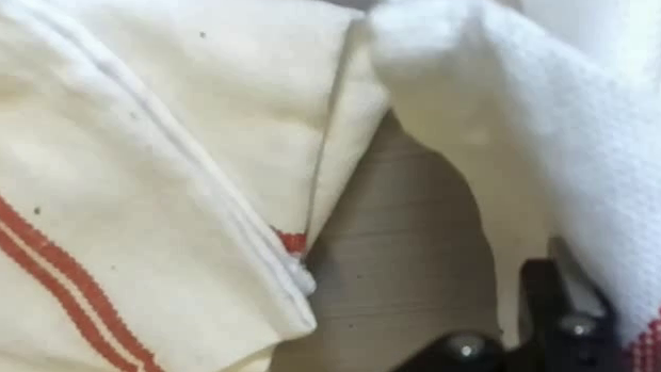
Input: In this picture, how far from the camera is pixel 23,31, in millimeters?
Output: 229 mm
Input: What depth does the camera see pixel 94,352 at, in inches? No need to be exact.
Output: 12 in
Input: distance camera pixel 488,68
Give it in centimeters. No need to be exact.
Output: 14 cm
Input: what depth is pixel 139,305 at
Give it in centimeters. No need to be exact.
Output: 29 cm
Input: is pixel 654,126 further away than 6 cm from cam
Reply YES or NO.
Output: YES
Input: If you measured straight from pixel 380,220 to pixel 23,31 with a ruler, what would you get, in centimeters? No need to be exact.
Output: 12 cm
